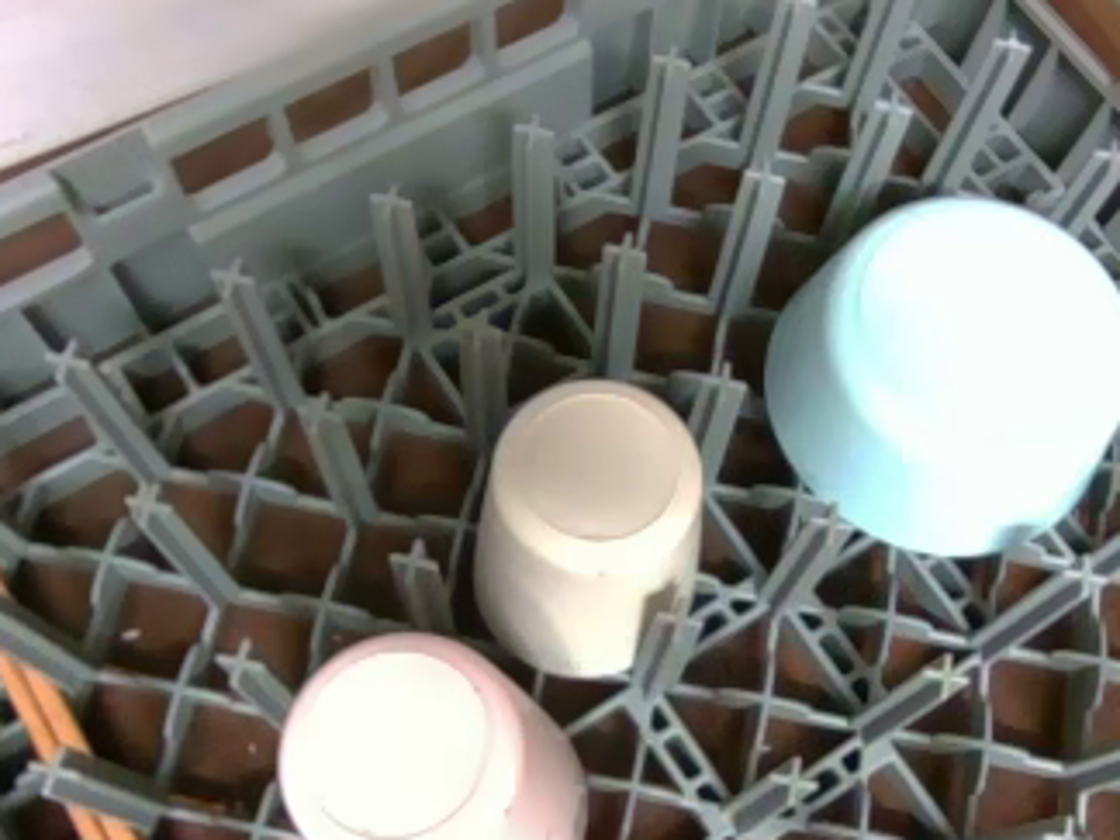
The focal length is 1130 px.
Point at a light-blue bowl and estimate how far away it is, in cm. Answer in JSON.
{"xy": [952, 340], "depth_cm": 33.6}
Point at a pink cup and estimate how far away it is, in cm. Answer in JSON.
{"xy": [430, 765], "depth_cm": 25.3}
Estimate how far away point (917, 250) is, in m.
0.35
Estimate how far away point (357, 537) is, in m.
0.39
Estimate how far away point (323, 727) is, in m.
0.26
